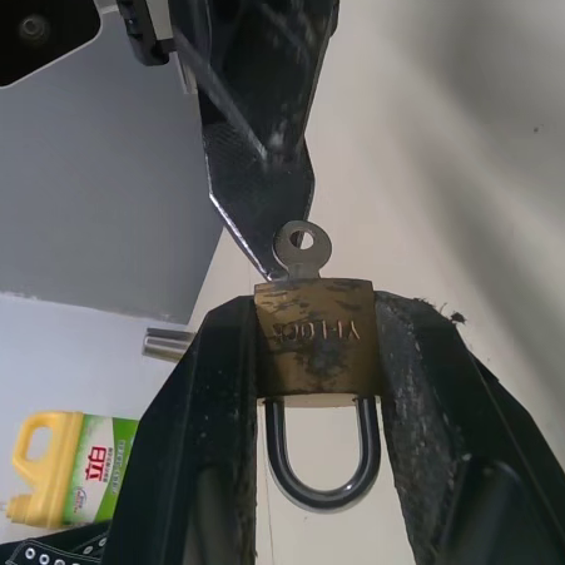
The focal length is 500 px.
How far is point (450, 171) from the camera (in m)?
0.22
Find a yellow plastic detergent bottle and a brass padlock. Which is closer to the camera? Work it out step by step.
Yellow plastic detergent bottle: pixel (77, 477), depth ≈ 48.0 cm
Brass padlock: pixel (318, 346), depth ≈ 8.9 cm
Comparison: 8.9 < 48.0
Closer to the camera: brass padlock
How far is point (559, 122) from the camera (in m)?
0.16
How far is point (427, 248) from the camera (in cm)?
22.8
